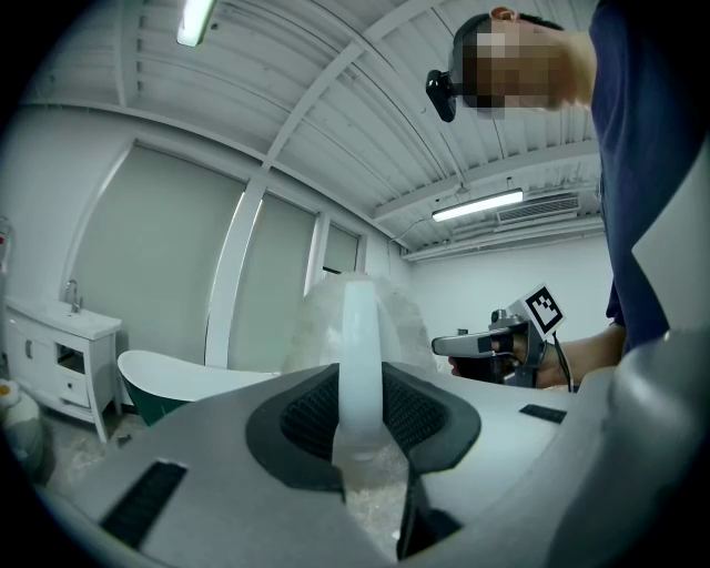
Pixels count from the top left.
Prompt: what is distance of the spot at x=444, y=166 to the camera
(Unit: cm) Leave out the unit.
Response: 153.5

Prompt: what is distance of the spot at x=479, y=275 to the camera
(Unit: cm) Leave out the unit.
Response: 258.6

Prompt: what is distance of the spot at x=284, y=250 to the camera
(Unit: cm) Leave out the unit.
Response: 185.9

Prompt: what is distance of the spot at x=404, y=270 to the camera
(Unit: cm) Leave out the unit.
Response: 339.2

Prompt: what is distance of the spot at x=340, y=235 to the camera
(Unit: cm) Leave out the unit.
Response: 248.3

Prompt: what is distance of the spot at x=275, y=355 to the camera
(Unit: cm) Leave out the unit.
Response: 168.4

